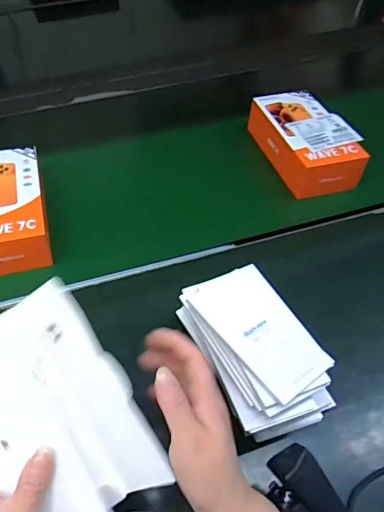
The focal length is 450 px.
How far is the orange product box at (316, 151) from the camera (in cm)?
65.3
